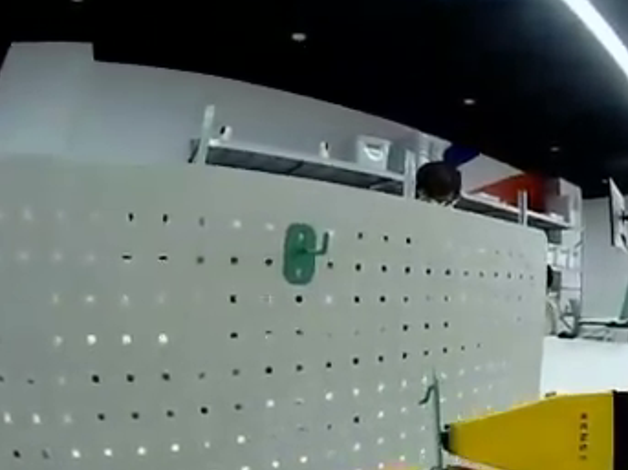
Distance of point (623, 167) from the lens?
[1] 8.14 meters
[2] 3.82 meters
[2]
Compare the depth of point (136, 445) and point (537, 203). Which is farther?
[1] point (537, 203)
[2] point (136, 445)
[1]
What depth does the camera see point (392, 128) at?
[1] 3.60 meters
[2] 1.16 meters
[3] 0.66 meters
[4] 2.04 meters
[1]
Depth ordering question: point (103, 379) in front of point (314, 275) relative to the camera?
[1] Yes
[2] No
[1]
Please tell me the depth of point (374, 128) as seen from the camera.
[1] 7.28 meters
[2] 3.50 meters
[2]
